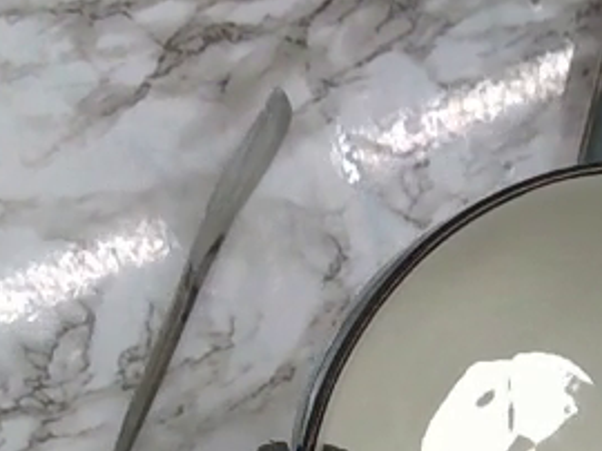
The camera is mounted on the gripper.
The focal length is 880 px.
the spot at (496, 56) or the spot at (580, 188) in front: the spot at (580, 188)
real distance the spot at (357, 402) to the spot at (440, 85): 9.3 inches
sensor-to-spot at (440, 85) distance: 14.4 inches
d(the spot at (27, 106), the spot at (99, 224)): 2.1 inches
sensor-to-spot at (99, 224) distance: 13.8 inches
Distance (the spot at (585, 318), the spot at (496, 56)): 8.7 inches
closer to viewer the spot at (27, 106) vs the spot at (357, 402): the spot at (357, 402)
